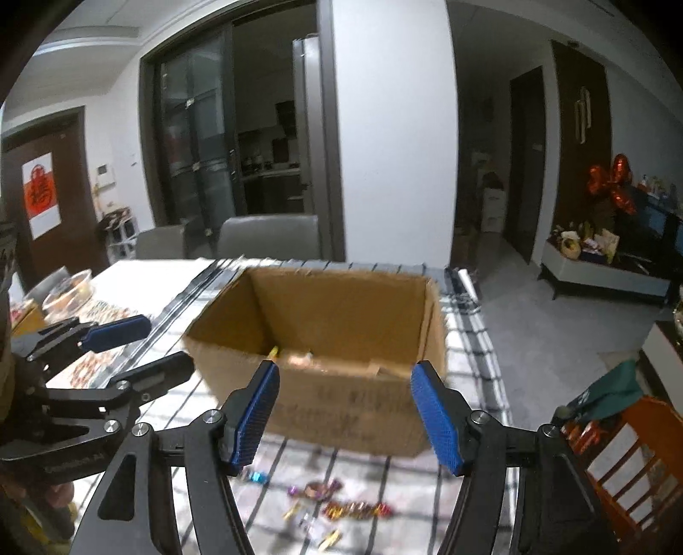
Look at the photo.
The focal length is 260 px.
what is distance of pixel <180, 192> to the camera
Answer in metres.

1.635 metres

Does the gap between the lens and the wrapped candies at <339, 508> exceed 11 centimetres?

Yep

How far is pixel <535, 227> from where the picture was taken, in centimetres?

211.0 centimetres

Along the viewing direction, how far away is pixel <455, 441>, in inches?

2.6 inches

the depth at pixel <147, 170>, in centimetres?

145.4 centimetres

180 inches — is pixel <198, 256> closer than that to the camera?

Yep

